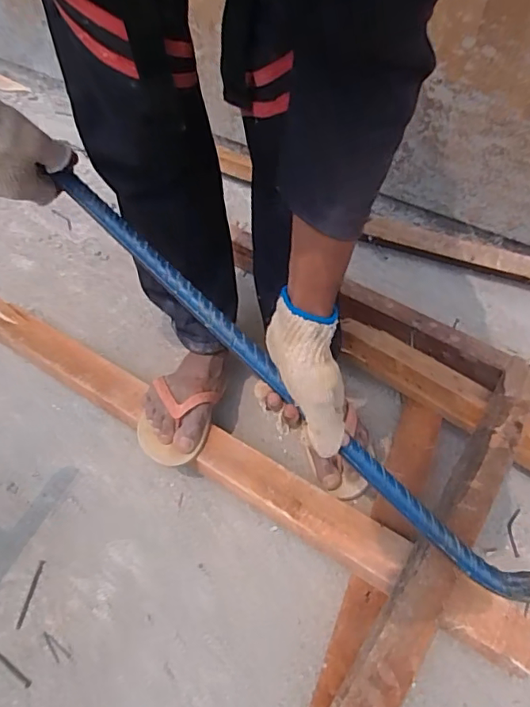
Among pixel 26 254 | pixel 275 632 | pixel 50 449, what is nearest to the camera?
pixel 275 632

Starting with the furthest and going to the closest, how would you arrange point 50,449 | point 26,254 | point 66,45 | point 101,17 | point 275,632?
point 26,254 → point 50,449 → point 275,632 → point 66,45 → point 101,17

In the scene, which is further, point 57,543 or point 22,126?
point 57,543

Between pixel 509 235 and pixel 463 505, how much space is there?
573mm

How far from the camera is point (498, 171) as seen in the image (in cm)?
86.5

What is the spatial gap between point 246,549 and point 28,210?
2.647 feet

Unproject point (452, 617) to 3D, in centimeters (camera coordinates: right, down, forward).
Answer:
(19.3, 27.2, 51.4)

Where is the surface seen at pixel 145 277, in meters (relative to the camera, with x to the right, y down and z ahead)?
(-0.154, -0.097, 0.695)

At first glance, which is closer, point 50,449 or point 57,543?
point 57,543

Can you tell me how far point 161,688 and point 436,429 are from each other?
1.535 feet

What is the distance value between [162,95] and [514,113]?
0.57 meters

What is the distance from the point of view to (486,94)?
2.644 ft

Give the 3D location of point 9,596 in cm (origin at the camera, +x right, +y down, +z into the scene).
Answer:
(-30.0, 28.8, 61.4)

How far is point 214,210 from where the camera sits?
0.65 metres

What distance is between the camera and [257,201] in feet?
2.08

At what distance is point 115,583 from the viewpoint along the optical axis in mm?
624

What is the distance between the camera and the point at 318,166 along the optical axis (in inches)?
14.55

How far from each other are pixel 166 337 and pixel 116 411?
0.615ft

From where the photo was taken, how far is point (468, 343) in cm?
78.5

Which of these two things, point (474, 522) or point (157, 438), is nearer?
point (474, 522)

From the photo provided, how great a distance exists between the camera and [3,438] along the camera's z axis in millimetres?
757

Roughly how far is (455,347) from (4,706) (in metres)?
0.72

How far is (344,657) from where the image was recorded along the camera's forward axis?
0.54 meters
